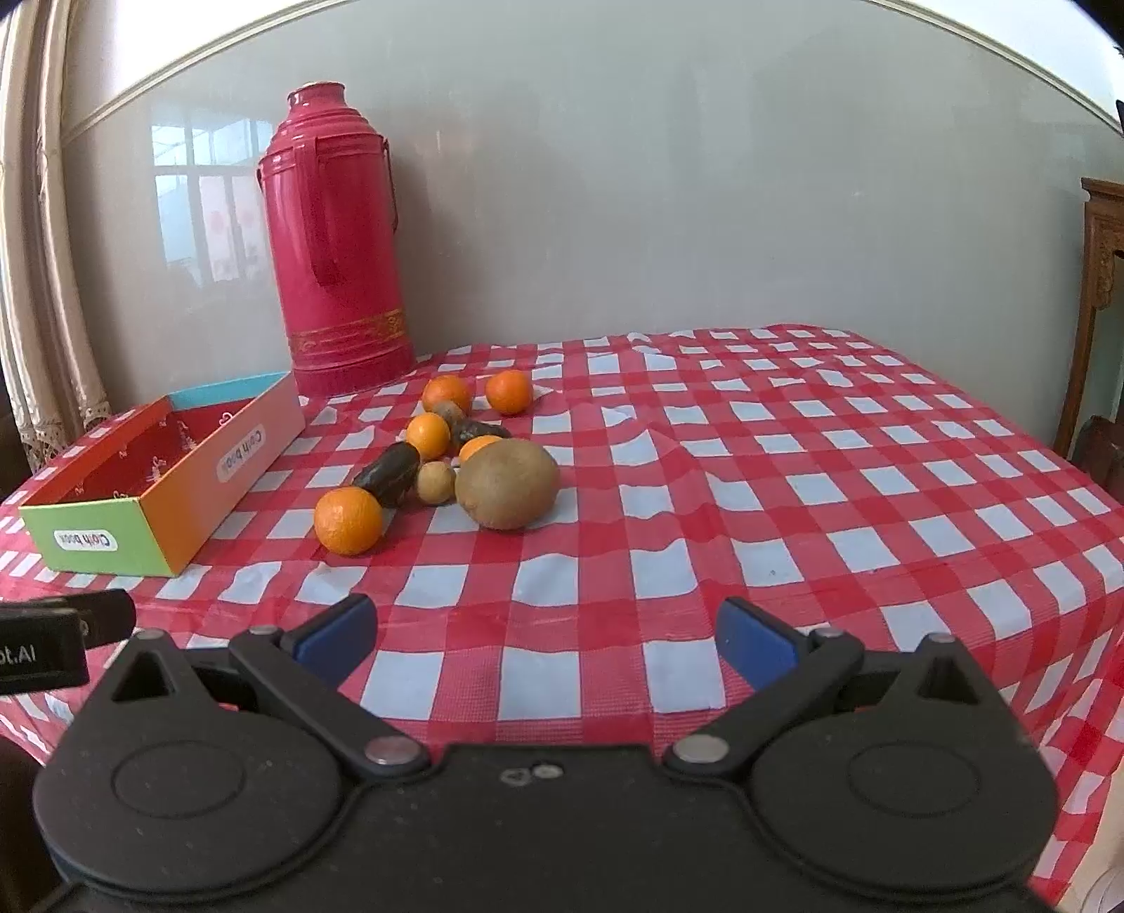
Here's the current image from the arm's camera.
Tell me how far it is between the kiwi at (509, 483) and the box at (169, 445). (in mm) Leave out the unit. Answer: 411
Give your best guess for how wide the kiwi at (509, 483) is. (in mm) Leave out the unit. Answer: 53
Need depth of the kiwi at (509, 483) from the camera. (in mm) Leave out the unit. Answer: 267
